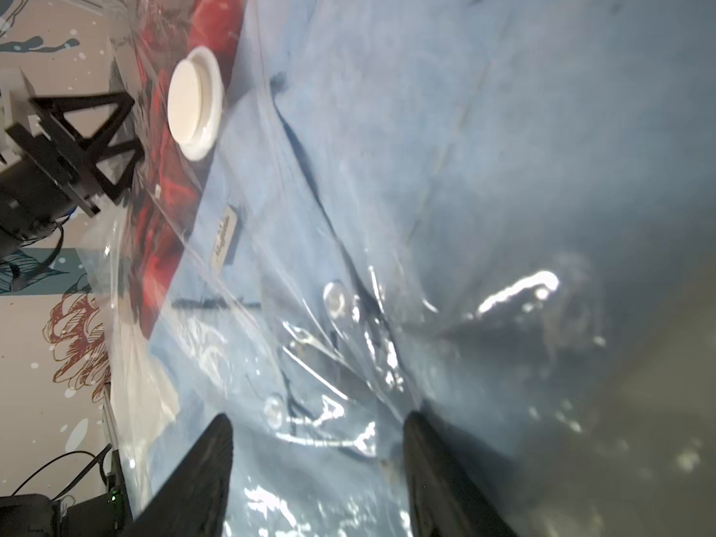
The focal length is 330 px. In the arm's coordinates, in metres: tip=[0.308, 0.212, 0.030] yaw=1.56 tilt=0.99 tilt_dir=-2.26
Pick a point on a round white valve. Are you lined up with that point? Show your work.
Round white valve: pixel (195, 91)
Going straight down, the gripper lands at: (367, 410)
Gap right in the image ~ -0.099 m
Gap up in the image ~ 0.136 m
Image right, in the arm's axes = (cos(yaw), sin(yaw)) = (cos(1.56), sin(1.56)) = (0.011, 1.000)
Image up, in the arm's axes = (-sin(yaw), cos(yaw)) = (-1.000, 0.011)
Move = gap right * image right + gap up * image up = -0.099 * (0.011, 1.000) + 0.136 * (-1.000, 0.011) = (-0.137, -0.098) m
New position = tip + move = (0.308, 0.212) + (-0.137, -0.098) = (0.171, 0.114) m
Length of the move = sqrt((-0.137)**2 + (-0.098)**2) = 0.168 m
Lined up (within 0.02 m)? 0.168 >= 0.02, so no
